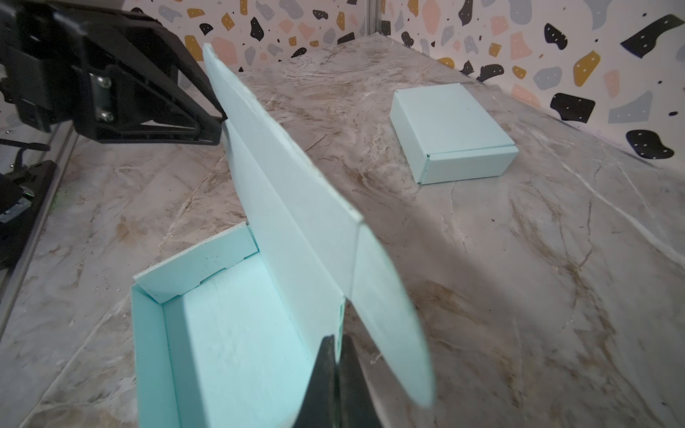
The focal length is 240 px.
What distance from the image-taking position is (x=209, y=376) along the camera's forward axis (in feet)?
0.629

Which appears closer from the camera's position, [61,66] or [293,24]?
[61,66]

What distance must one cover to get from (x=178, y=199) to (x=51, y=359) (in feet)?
0.596

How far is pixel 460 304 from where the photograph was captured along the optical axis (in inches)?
8.35

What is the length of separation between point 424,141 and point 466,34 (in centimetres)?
34.9

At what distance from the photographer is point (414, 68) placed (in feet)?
1.645

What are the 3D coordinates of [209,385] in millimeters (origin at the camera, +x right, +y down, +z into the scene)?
(-99, 128, 188)

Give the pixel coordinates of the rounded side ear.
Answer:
(389, 315)

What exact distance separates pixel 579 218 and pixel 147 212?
50.7 centimetres

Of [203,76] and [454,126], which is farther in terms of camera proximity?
[454,126]

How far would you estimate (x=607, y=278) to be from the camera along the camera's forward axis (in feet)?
0.707

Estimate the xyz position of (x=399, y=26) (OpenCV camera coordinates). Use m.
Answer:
(0.162, -0.448, 0.624)

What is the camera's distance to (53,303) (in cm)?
24.6

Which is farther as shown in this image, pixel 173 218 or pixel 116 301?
pixel 173 218

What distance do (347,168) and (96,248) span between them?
1.043 ft

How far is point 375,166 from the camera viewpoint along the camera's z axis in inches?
13.01

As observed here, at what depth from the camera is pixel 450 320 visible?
20.5 cm

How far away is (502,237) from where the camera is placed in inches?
9.81
